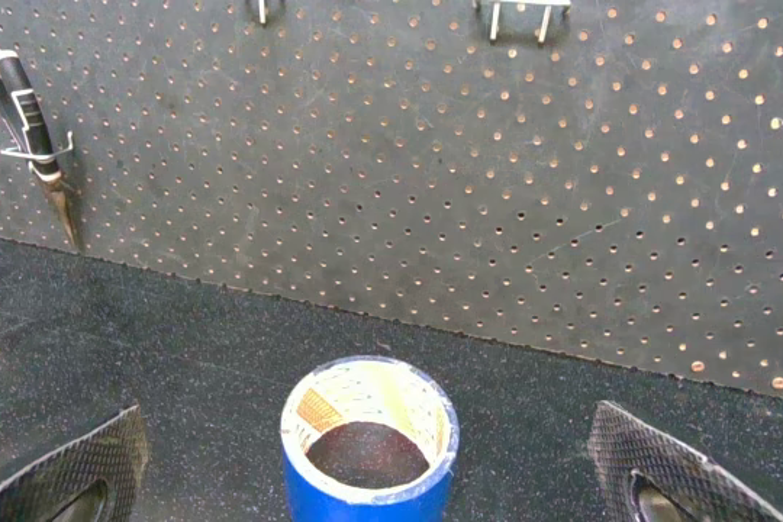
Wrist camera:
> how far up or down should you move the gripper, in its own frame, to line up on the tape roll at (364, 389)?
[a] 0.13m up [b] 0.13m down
b
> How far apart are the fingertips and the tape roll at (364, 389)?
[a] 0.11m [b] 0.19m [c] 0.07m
b
